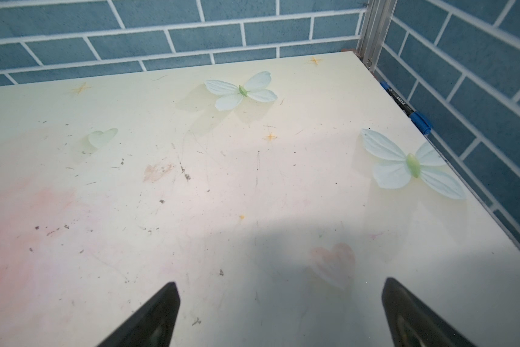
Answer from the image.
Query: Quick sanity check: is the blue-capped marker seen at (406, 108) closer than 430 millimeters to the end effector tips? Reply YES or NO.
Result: YES
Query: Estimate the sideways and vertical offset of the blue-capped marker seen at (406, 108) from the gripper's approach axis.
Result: right: 194 millimeters / up: 29 millimeters
